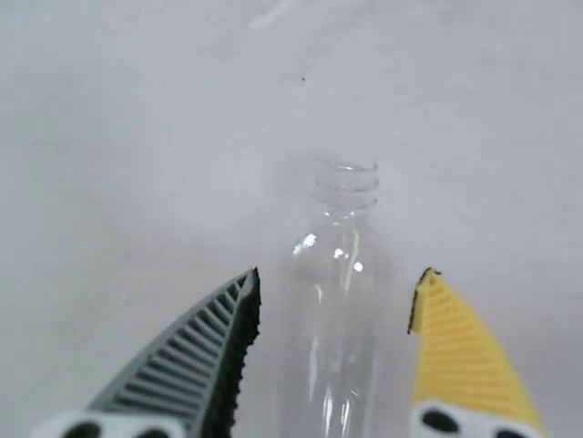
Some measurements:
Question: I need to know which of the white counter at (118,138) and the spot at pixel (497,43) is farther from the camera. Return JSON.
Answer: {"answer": "white counter at (118,138)"}

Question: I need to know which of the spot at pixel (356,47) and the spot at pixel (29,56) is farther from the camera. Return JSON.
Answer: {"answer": "spot at pixel (29,56)"}

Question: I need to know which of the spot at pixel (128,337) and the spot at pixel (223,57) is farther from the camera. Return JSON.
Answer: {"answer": "spot at pixel (128,337)"}

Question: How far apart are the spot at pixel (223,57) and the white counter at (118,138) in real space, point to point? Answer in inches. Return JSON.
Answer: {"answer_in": 2.1}

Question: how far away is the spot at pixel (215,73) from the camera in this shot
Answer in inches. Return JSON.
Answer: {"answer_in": 5.7}

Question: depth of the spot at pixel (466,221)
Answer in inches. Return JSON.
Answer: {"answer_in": 5.9}

